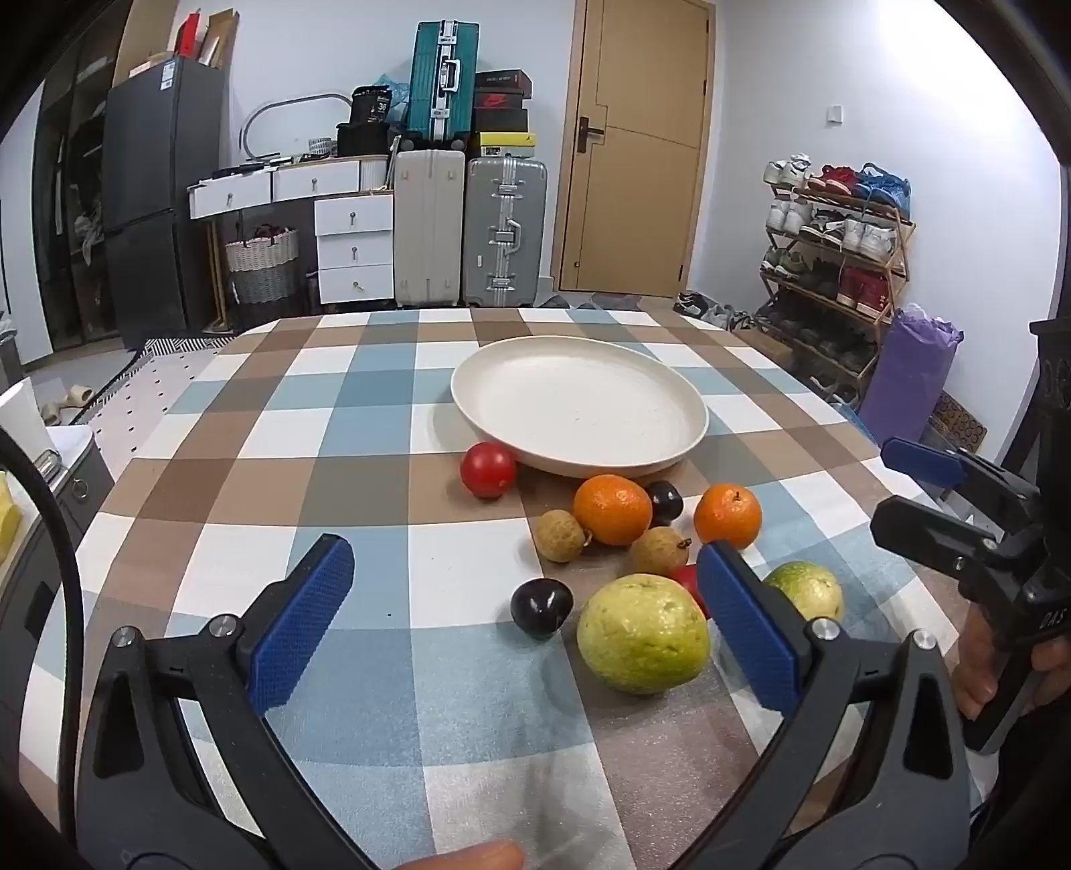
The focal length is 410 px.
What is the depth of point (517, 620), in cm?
18.3
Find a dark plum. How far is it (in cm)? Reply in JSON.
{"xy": [541, 603], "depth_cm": 18.2}
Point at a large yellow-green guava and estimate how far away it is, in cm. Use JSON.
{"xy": [643, 633], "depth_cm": 13.9}
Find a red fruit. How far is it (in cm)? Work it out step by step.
Pixel: (489, 469)
Edges: (467, 449), (508, 491)
Apparent span = √((508 - 467)² + (491 - 449)²) = 59 px
Real span ≈ 3.8 cm
Depth = focal length · real span / apparent span = 410 · 3.8 / 59 = 26.4 cm
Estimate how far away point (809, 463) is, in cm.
32.8
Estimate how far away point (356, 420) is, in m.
0.34
